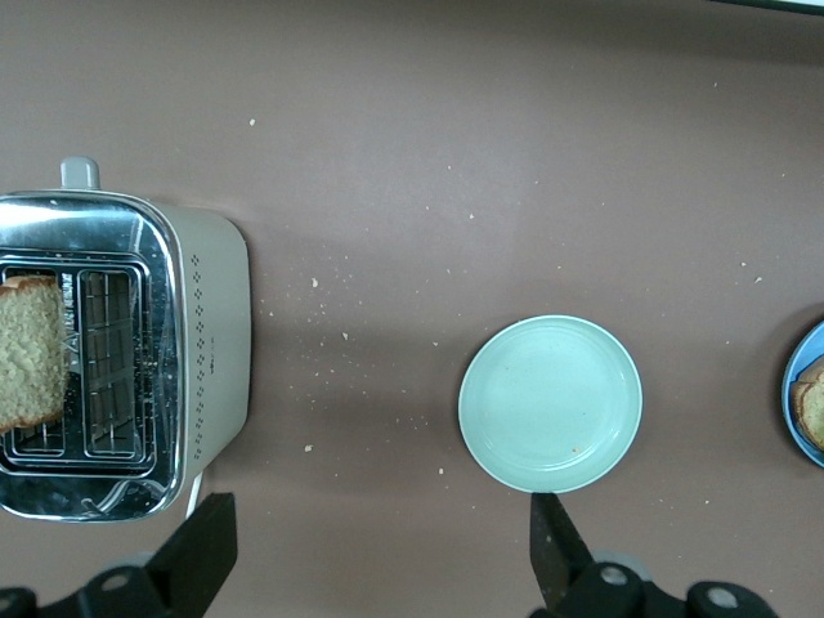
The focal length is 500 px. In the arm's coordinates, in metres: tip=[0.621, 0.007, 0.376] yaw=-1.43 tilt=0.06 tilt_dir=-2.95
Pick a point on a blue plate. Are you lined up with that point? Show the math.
Blue plate: at (550, 392)
Where the gripper would land: (406, 320)
Offset right in the image ≈ 0.158 m
Offset up in the image ≈ -0.083 m
Image right, in the arm's axes = (cos(yaw), sin(yaw)) = (cos(-1.43), sin(-1.43)) = (0.140, -0.990)
Image up, in the arm's axes = (-sin(yaw), cos(yaw)) = (0.990, 0.140)
Move = offset right * image right + offset up * image up = 0.158 * (0.140, -0.990) + (-0.083) * (0.990, 0.140) = (-0.060, -0.168) m
New position = tip + move = (0.621, 0.007) + (-0.060, -0.168) = (0.561, -0.161) m
Length of the move = sqrt((-0.060)^2 + (-0.168)^2) = 0.178 m
Lined up (within 0.02 m)? 0.178 >= 0.02, so no
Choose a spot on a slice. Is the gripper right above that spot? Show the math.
Slice: at (32, 366)
Where the gripper would land: (406, 320)
Offset right in the image ≈ -0.263 m
Offset up in the image ≈ 0.003 m
Image right, in the arm's axes = (cos(yaw), sin(yaw)) = (cos(-1.43), sin(-1.43)) = (0.140, -0.990)
Image up, in the arm's axes = (-sin(yaw), cos(yaw)) = (0.990, 0.140)
Move = offset right * image right + offset up * image up = -0.263 * (0.140, -0.990) + 0.003 * (0.990, 0.140) = (-0.034, 0.261) m
New position = tip + move = (0.621, 0.007) + (-0.034, 0.261) = (0.587, 0.268) m
Length of the move = sqrt((-0.034)^2 + 0.261^2) = 0.263 m
Lined up (within 0.02 m)? 0.263 >= 0.02, so no
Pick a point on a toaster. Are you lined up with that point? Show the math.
Toaster: at (152, 276)
Where the gripper would land: (406, 320)
Offset right in the image ≈ -0.174 m
Offset up in the image ≈ 0.065 m
Image right, in the arm's axes = (cos(yaw), sin(yaw)) = (cos(-1.43), sin(-1.43)) = (0.140, -0.990)
Image up, in the arm's axes = (-sin(yaw), cos(yaw)) = (0.990, 0.140)
Move = offset right * image right + offset up * image up = -0.174 * (0.140, -0.990) + 0.065 * (0.990, 0.140) = (0.040, 0.181) m
New position = tip + move = (0.621, 0.007) + (0.040, 0.181) = (0.661, 0.188) m
Length of the move = sqrt(0.040^2 + 0.181^2) = 0.185 m
Lined up (within 0.02 m)? 0.185 >= 0.02, so no
